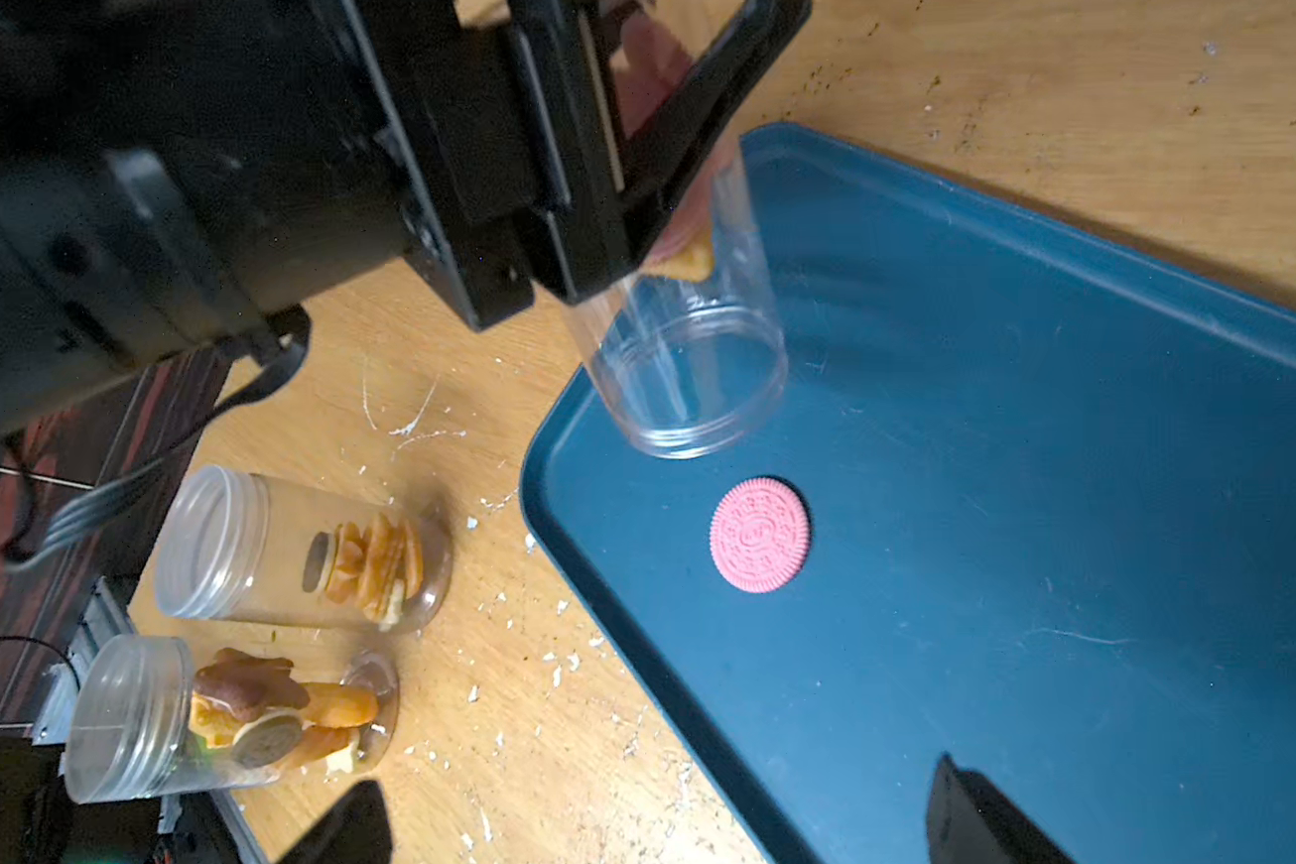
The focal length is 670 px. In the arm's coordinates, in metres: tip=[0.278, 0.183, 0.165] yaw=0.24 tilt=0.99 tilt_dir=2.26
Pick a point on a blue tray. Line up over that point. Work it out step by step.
Blue tray: pixel (1131, 513)
Going straight down, the gripper lands at: (922, 770)
Error right in the image ≈ 0.071 m
Error up in the image ≈ 0.068 m
Image right, in the arm's axes = (cos(yaw), sin(yaw)) = (cos(0.24), sin(0.24)) = (0.971, 0.238)
Image up, in the arm's axes = (-sin(yaw), cos(yaw)) = (-0.238, 0.971)
Move = error right × image right + error up × image up = 0.071 × (0.971, 0.238) + 0.068 × (-0.238, 0.971) = (0.053, 0.083) m
Goal = tip + move = (0.278, 0.183) + (0.053, 0.083) = (0.331, 0.266) m
Distance to move = √(0.053² + 0.083²) = 0.098 m
Lined up already (within 0.02 m)? 0.098 ≥ 0.02, so no
